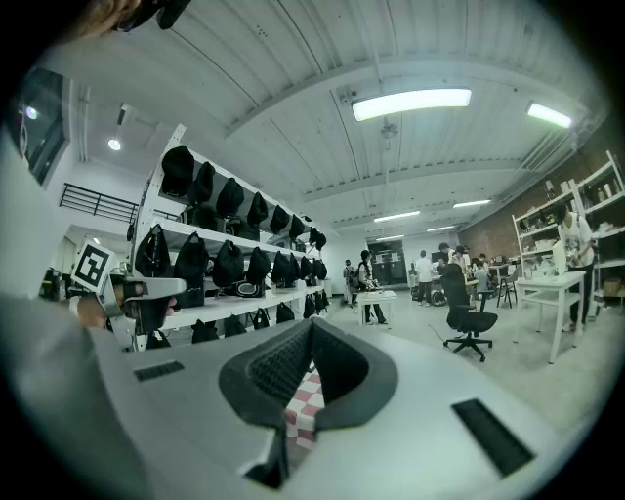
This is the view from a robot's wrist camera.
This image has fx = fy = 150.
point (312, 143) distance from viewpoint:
1.73 m
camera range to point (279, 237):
1.58 m
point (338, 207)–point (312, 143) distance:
2.15 m
